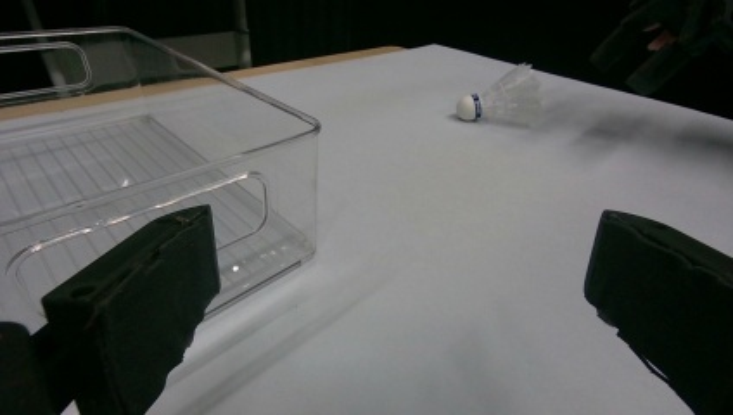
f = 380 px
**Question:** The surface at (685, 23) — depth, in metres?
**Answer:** about 0.304 metres

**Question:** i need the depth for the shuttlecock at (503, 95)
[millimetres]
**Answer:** about 395 millimetres

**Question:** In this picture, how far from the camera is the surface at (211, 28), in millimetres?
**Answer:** about 1868 millimetres

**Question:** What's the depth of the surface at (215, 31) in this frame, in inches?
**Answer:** about 74.2 inches

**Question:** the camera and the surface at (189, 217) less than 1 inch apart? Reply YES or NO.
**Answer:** NO

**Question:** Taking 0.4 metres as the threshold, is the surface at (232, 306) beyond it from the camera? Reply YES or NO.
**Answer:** NO

